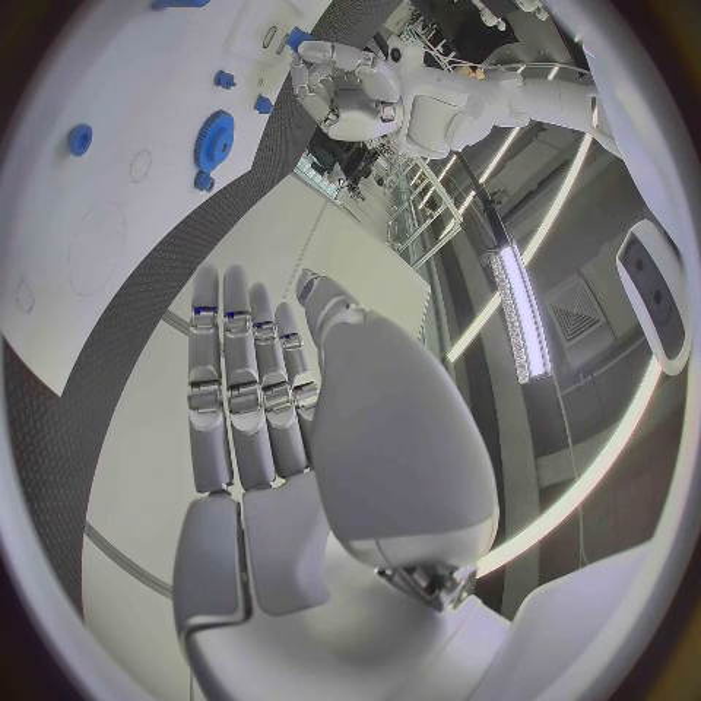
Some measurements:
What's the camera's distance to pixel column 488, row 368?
Roughly 2.034 m
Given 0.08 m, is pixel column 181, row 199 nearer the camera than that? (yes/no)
No
